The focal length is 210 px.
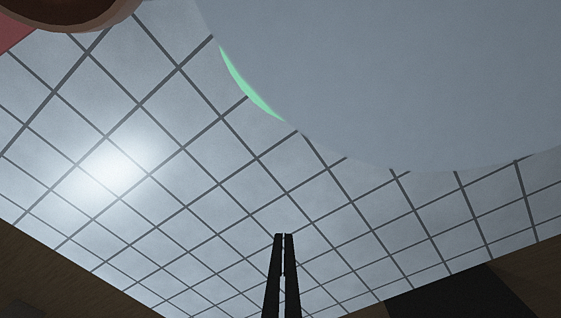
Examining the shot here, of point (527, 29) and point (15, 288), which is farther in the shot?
point (15, 288)

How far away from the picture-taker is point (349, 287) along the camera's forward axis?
0.23m

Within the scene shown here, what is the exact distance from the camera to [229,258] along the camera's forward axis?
21.7 cm

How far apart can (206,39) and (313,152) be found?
106 millimetres

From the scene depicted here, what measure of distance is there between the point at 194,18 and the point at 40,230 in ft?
0.82

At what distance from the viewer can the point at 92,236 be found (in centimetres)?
20.5

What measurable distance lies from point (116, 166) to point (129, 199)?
0.03 metres

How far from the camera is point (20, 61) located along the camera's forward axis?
0.14 metres

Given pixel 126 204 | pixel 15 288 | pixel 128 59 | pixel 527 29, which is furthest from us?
pixel 15 288

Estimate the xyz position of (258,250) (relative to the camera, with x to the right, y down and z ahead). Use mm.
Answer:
(-22, 92, 211)

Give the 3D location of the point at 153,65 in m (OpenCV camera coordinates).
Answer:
(-0.084, -0.062, 0.138)

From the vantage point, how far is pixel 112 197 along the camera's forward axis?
7.27 inches

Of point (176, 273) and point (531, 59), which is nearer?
point (531, 59)

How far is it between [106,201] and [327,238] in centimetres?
20.6

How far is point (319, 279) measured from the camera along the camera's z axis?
0.755ft

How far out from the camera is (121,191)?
0.18 metres

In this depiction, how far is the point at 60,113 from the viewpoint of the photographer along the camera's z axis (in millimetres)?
153

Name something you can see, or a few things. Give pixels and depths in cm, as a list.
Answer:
- bottle (401, 75): 1.1 cm
